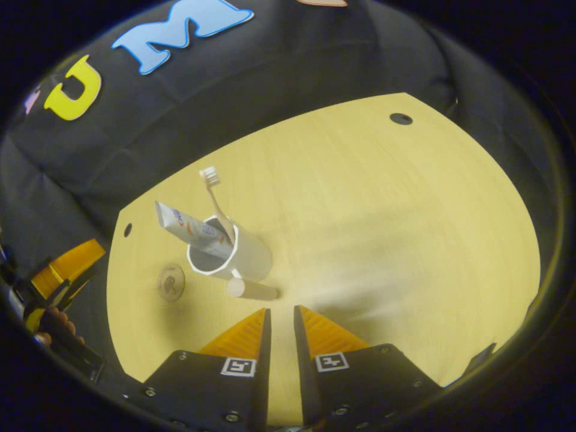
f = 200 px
The scene depth at the surface at (306, 96) is 0.446 m.
Comparing the handle at (254, 290) and the surface at (388, 126), the smaller distance from the camera belongs to the handle at (254, 290).
The Euclidean distance from the handle at (254, 290) to the small round wooden coaster at (171, 281) measures 0.249 m.
Of the two, the surface at (392, 218) and the small round wooden coaster at (171, 281), the one nearest the camera is the surface at (392, 218).
Relative to the camera, the surface at (345, 165) sits at a depth of 0.321 m.
Relative to the camera, the surface at (215, 248) sits at a depth of 0.200 m.
Of the surface at (334, 170) and the surface at (142, 143), the one nearer the lens is the surface at (334, 170).
